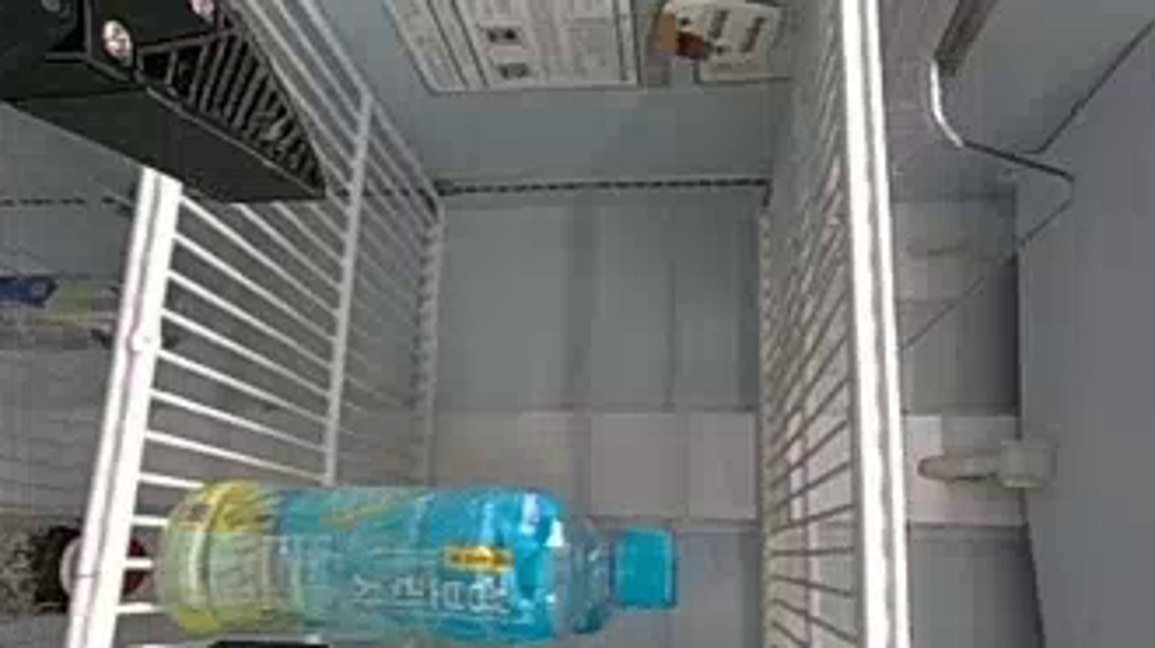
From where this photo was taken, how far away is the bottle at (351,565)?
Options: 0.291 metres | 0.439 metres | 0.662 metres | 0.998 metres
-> 0.291 metres
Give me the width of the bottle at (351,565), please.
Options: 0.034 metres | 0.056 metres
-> 0.056 metres
